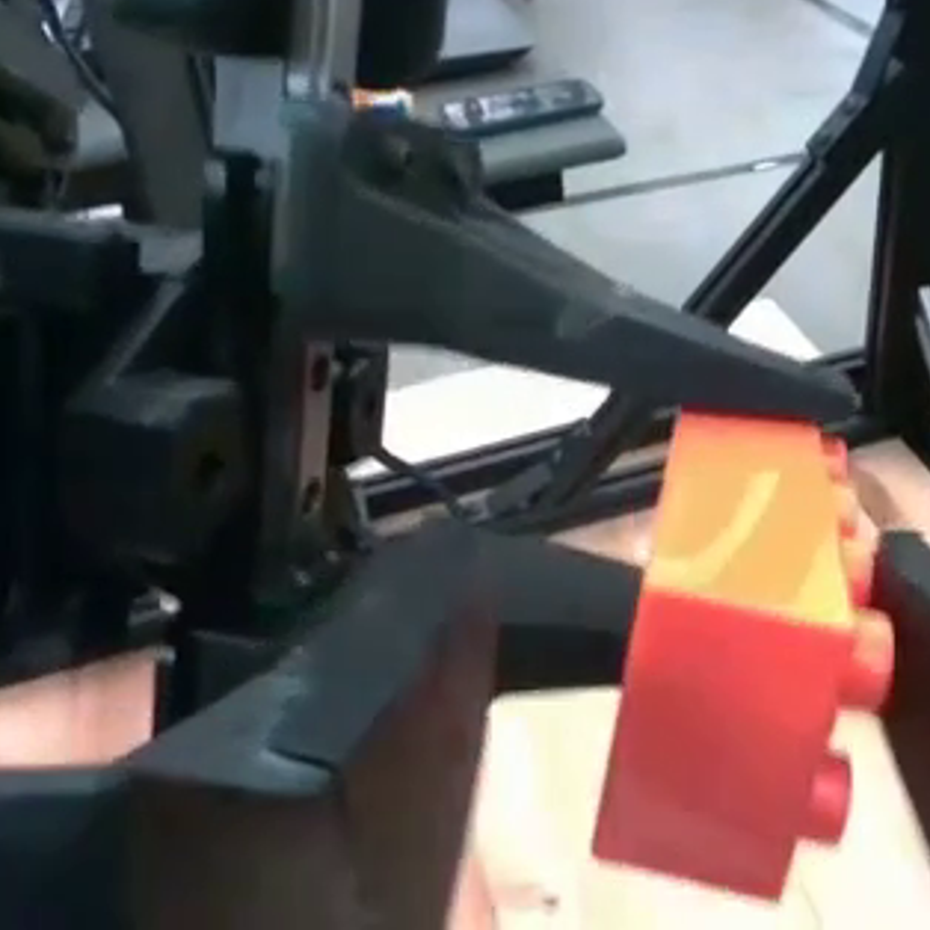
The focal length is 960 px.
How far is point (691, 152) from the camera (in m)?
2.634
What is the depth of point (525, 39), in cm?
106.0
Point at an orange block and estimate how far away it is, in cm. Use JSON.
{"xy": [759, 653], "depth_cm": 8.5}
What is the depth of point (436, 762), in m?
0.078
